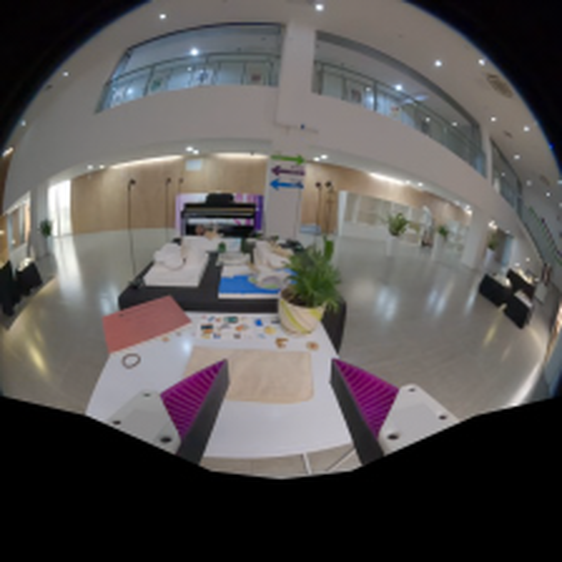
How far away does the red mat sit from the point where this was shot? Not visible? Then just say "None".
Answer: 0.75 m
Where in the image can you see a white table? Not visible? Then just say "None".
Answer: (277, 432)
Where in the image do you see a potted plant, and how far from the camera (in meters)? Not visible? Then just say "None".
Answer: (309, 284), 0.74 m
